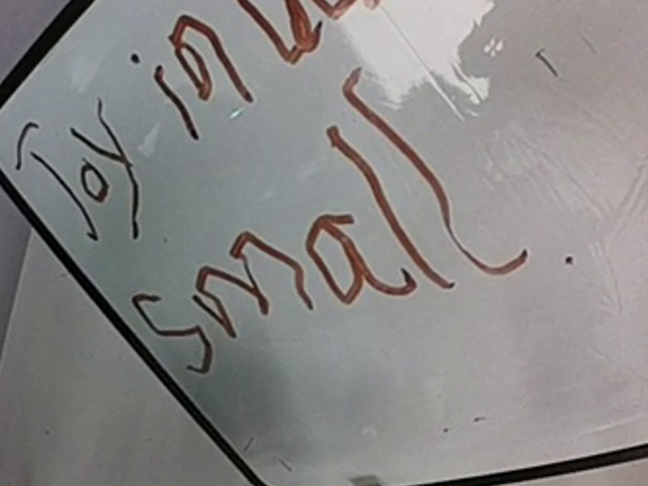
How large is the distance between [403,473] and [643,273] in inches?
4.82

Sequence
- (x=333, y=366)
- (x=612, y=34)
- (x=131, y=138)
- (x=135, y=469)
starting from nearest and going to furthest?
(x=612, y=34) → (x=131, y=138) → (x=333, y=366) → (x=135, y=469)

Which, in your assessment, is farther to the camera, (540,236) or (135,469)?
(135,469)

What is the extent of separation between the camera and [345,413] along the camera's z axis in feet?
0.766

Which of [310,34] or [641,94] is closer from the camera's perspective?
[641,94]

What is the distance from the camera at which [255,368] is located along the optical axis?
0.784 ft

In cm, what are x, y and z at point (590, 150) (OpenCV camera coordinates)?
(6.3, -2.1, 14.9)

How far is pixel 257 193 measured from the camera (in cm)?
19.4

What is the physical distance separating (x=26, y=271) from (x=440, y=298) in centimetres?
55.4

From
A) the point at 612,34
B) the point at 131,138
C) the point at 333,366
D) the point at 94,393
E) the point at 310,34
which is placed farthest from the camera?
the point at 94,393

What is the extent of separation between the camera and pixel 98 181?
0.706 feet

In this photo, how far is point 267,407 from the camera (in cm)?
24.8

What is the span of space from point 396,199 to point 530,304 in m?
0.047

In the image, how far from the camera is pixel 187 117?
0.188 metres

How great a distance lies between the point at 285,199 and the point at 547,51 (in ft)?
0.279

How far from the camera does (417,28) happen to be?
0.149 meters

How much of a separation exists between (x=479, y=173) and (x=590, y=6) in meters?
0.050

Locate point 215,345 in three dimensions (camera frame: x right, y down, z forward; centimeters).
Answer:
(-3.9, 3.7, 24.0)

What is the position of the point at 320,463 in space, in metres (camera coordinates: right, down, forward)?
(0.000, 0.087, 0.256)

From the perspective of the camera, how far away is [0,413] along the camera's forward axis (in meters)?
0.593

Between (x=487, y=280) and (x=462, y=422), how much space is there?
5.9cm

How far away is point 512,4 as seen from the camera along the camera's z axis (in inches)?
5.44

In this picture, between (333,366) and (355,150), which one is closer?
(355,150)
